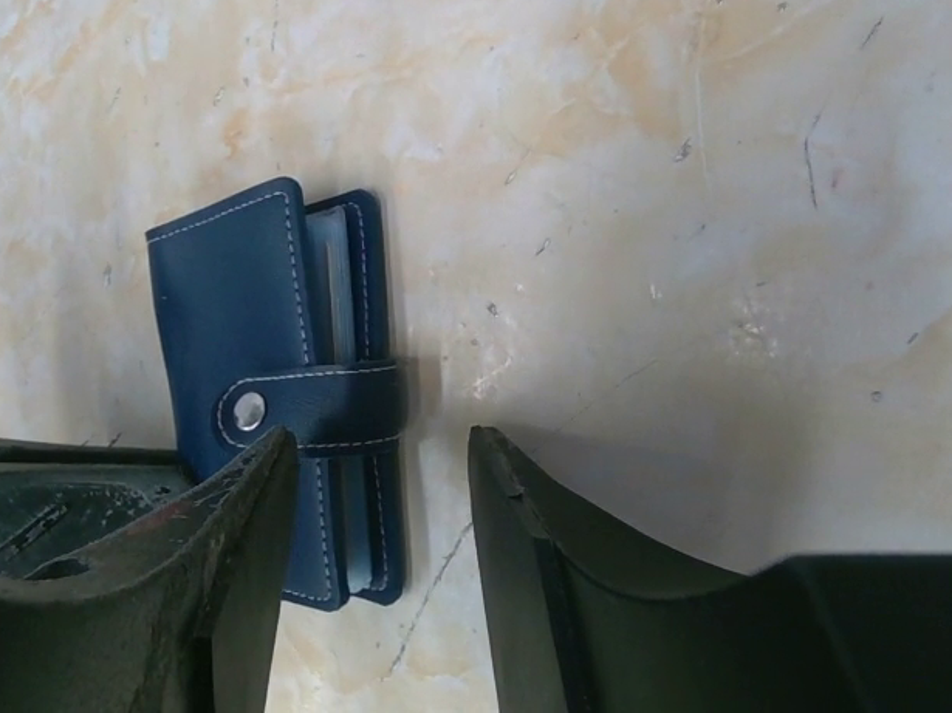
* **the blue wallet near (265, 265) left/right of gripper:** Left.
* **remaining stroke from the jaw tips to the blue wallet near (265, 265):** 4 cm.
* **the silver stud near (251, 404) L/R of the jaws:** Left.
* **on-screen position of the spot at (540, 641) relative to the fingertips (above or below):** Below.
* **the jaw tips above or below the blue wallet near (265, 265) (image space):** Below.
